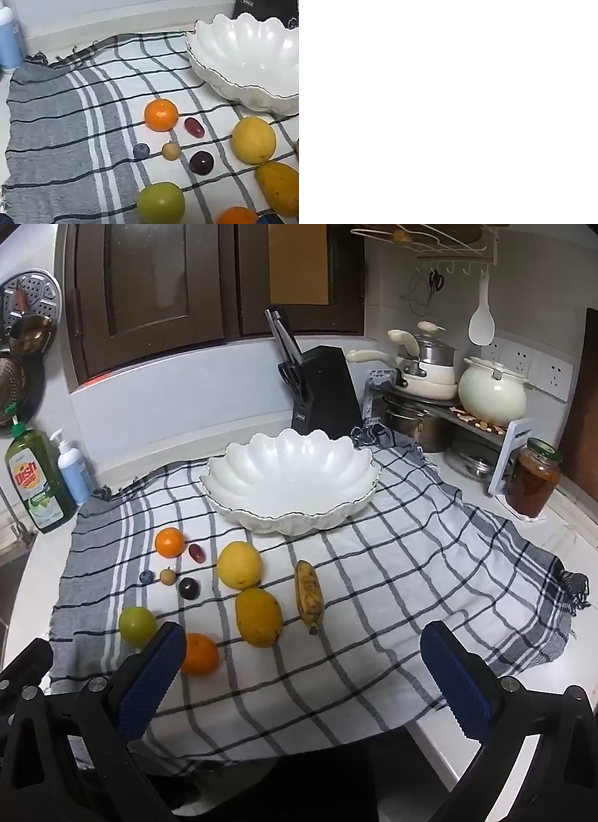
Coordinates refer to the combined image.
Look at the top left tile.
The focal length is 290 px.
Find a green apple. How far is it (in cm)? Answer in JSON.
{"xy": [161, 204], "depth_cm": 27.0}
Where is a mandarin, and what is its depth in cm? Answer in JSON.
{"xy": [161, 114], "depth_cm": 37.9}
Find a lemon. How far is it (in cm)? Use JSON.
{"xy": [253, 140], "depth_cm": 31.7}
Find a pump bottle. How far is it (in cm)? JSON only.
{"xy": [2, 33], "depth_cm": 47.7}
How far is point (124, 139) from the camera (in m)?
0.39
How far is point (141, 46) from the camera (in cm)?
57.2
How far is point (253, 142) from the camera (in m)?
0.32
